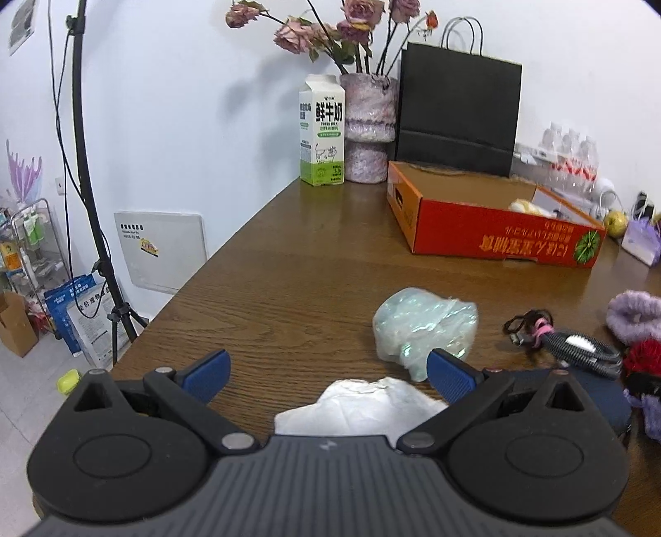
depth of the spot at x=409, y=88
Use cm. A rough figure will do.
53 centimeters
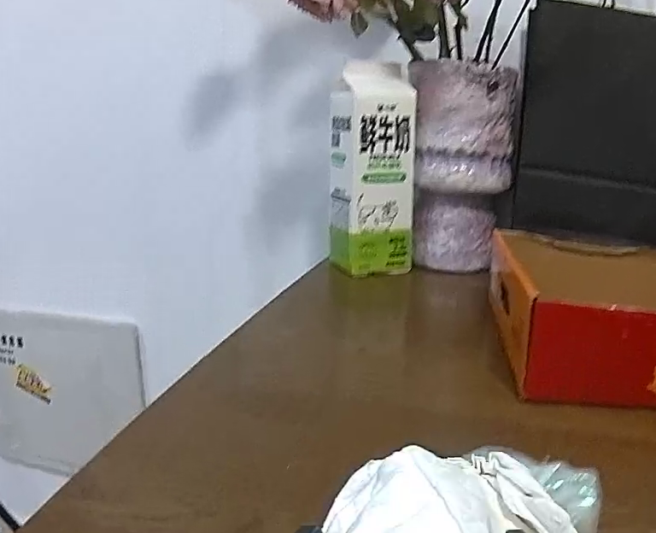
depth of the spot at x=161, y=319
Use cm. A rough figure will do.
100 centimeters
